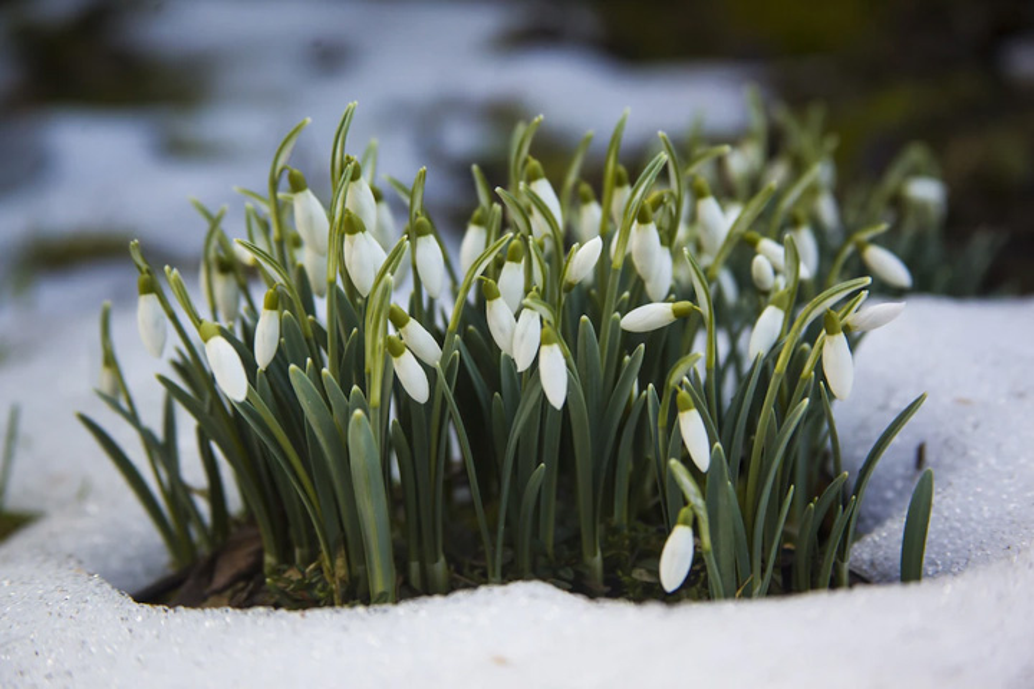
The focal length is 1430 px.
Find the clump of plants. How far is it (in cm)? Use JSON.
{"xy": [524, 376], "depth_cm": 40.0}
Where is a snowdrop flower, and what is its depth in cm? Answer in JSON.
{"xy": [837, 358], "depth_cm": 37.1}
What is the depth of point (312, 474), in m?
0.411
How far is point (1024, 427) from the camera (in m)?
0.447
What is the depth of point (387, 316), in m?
0.372
